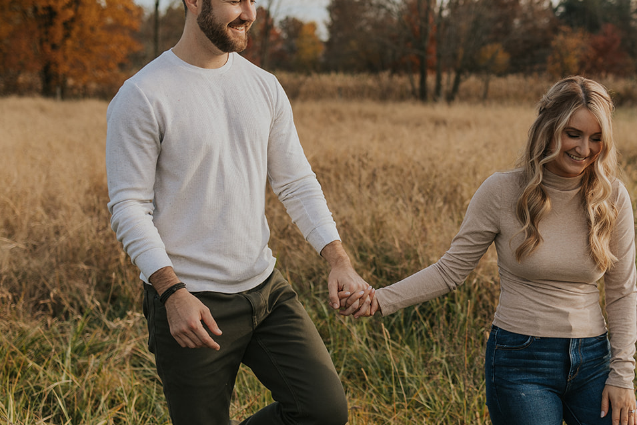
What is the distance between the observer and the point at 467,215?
2203 mm

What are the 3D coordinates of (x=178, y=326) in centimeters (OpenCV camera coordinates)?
(-41, 34, 196)

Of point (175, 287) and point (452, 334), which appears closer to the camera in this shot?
point (175, 287)

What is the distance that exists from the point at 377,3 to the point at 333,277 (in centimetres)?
2128

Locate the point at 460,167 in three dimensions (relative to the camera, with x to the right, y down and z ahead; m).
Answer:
(1.53, -0.48, 6.62)

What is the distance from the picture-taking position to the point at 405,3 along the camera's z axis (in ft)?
73.3

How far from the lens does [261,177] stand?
7.65 ft

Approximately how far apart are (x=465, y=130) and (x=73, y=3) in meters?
17.6

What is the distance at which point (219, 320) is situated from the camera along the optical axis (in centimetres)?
218

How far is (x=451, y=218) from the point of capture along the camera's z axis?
201 inches

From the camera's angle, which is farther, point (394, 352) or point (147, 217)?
point (394, 352)

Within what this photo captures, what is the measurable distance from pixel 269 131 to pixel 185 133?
1.25 feet

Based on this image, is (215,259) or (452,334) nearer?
(215,259)

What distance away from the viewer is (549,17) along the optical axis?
41482 mm

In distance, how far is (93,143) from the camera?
10.2m

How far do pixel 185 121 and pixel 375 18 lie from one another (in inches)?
955

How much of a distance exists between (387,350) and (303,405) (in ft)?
4.98

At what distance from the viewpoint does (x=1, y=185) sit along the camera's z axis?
6.59 metres

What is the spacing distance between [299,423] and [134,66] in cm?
3527

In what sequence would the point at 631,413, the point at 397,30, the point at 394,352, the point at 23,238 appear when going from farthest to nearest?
the point at 397,30 → the point at 23,238 → the point at 394,352 → the point at 631,413

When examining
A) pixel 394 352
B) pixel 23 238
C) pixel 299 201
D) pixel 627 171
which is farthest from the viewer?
pixel 627 171

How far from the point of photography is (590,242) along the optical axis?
1.94 metres

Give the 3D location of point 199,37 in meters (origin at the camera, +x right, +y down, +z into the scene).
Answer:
(-0.40, -0.59, 2.18)
